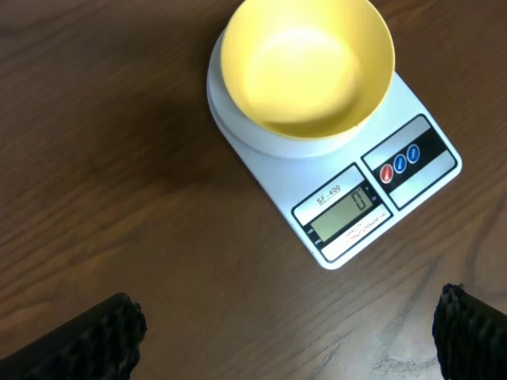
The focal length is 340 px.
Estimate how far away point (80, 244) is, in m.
0.29
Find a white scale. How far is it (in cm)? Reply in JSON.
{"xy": [343, 191], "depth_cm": 28.3}
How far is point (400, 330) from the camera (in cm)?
28.7
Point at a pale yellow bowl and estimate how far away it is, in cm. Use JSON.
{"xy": [308, 51], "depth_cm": 28.0}
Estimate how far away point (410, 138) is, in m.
0.29
